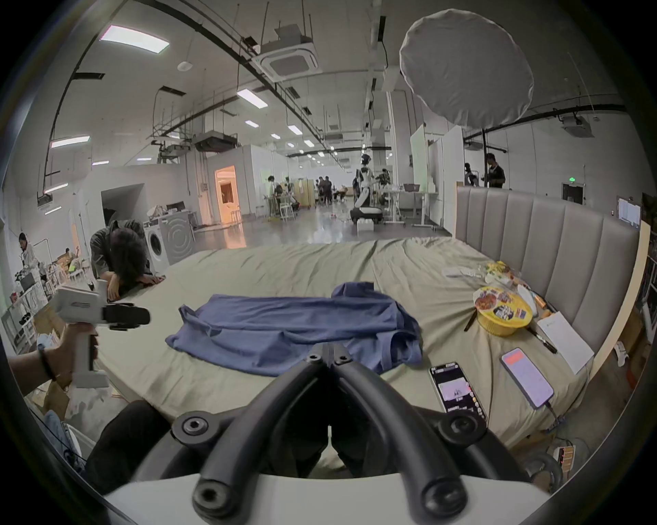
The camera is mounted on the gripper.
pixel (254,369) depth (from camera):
35 cm
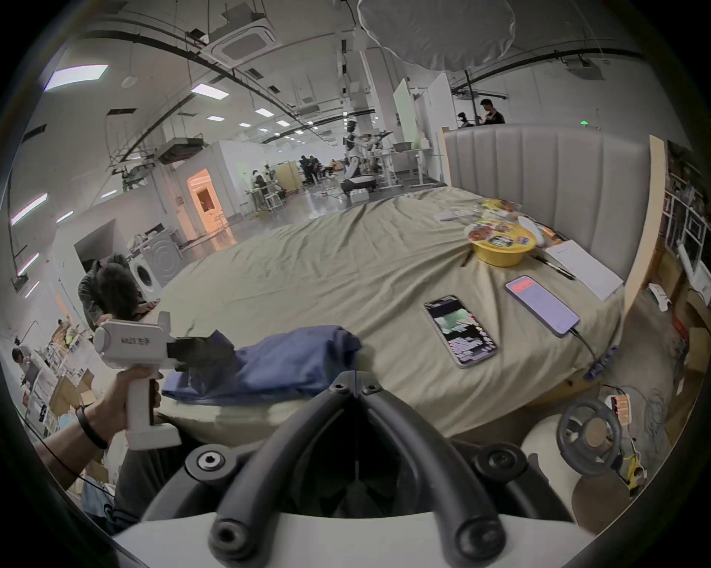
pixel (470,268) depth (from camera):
45 cm
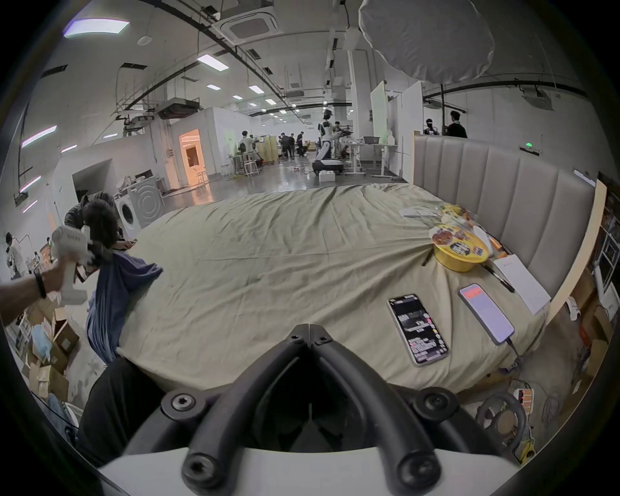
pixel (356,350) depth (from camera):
27 cm
